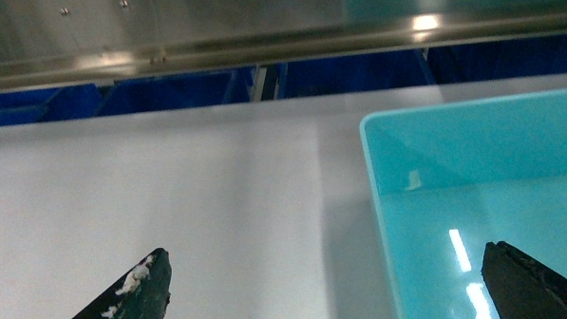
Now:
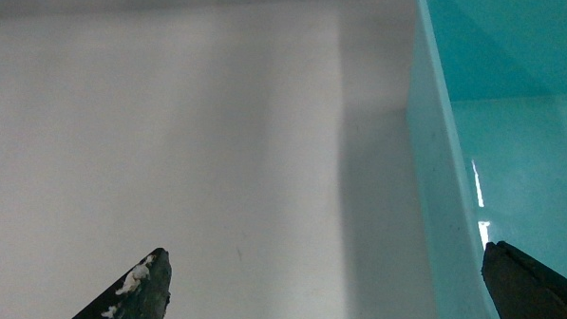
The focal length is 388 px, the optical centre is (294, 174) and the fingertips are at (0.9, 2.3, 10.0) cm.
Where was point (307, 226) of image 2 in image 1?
[300, 294]
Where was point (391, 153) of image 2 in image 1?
[363, 234]
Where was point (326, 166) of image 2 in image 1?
[313, 246]
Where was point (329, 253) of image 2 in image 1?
[318, 314]
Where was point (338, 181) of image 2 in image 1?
[323, 258]
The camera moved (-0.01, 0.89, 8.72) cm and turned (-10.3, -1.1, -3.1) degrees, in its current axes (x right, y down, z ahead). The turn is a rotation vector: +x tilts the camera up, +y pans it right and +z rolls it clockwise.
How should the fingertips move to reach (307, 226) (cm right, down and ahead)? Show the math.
In image 1: (300, 294)
Lens distortion: small
Corrected for the turn = (300, 294) rotated by (10.3, 1.1, 3.1) degrees = (303, 221)
Shift in y = 221 − 226 = -5 px, too small to triangulate
Depth ≈ 24.1 cm
Right of the camera = (x − centre x) × depth / focal length = (307 − 294) × 24.1 / 388 = 0.8 cm
Down from the camera = (y − centre y) × depth / focal length = (226 − 174) × 24.1 / 388 = 3.2 cm
Offset = (right, down, depth) − fingertips = (0.8, 3.2, 24.1) − (0.9, 2.3, 10.0) = (-0.1, 0.9, 14.1) cm
Between the fingers? no
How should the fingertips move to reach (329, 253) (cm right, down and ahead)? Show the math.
In image 1: (318, 314)
Lens distortion: small, but the parallax is too slight for a reliable depth
Depth ≈ 23.1 cm
Right of the camera = (x − centre x) × depth / focal length = (329 − 294) × 23.1 / 388 = 2.1 cm
Down from the camera = (y − centre y) × depth / focal length = (253 − 174) × 23.1 / 388 = 4.7 cm
Offset = (right, down, depth) − fingertips = (2.1, 4.7, 23.1) − (0.9, 2.3, 10.0) = (1.2, 2.4, 13.1) cm
Between the fingers? no
